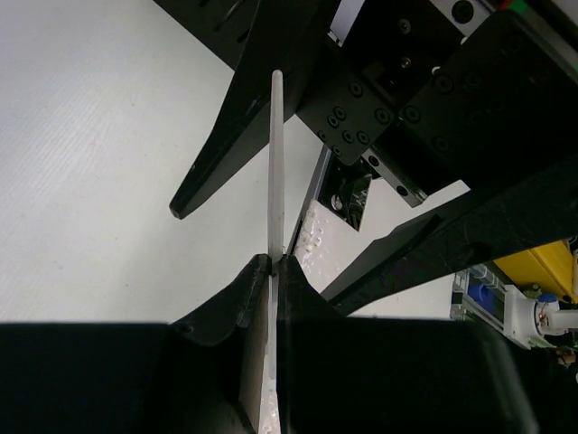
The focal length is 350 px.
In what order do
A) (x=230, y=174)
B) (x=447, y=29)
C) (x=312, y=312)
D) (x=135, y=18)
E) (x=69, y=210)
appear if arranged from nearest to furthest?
(x=312, y=312), (x=447, y=29), (x=230, y=174), (x=69, y=210), (x=135, y=18)

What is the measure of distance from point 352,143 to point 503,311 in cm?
106.3

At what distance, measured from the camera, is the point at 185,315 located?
0.084m

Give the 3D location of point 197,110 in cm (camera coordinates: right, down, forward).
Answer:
(-12.1, -15.3, 48.2)

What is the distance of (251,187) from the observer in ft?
1.717

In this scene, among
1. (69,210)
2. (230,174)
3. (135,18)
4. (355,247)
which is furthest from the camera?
(355,247)

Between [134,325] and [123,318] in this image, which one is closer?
[134,325]

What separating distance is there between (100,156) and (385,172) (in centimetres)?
34.5

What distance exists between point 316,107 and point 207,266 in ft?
1.116

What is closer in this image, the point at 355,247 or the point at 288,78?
the point at 288,78

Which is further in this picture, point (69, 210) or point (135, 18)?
point (135, 18)

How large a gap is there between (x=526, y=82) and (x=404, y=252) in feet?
0.205

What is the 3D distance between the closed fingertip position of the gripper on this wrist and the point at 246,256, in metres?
0.357

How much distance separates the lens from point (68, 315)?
1.162 feet

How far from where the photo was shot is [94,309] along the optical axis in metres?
0.370

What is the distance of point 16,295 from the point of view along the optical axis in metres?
0.330

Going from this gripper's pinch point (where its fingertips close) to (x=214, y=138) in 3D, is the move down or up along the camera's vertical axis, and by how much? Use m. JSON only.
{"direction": "up", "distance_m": 0.047}

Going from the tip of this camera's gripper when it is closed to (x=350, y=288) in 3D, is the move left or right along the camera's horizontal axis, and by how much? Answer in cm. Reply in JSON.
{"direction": "right", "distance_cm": 3.2}

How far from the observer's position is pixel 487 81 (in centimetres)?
10.1

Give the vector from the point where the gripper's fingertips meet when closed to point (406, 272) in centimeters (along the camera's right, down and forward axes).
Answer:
(5.0, 0.1, -2.1)

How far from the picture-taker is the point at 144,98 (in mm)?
436

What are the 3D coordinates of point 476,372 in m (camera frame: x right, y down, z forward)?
(0.017, 0.013, 0.031)

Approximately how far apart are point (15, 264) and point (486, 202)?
0.393m

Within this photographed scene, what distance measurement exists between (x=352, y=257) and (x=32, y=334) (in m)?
0.636

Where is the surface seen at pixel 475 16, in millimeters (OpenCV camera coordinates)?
(53, -58, 98)

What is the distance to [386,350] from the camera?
33mm

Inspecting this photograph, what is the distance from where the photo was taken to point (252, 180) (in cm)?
52.7
